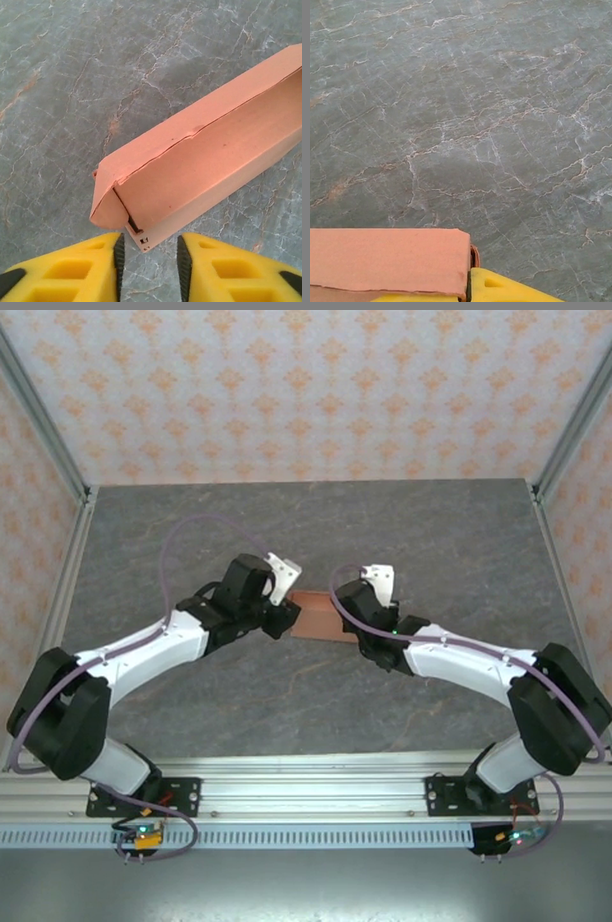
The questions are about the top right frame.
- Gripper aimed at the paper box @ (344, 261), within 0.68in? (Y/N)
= N
